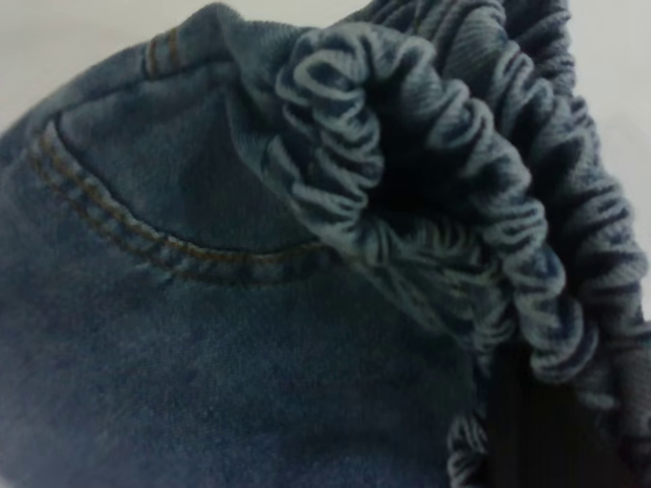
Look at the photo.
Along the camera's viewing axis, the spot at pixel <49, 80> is 27.9cm out.
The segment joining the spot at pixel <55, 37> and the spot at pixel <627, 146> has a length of 36.4cm.
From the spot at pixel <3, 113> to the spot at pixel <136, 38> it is 7.2cm.
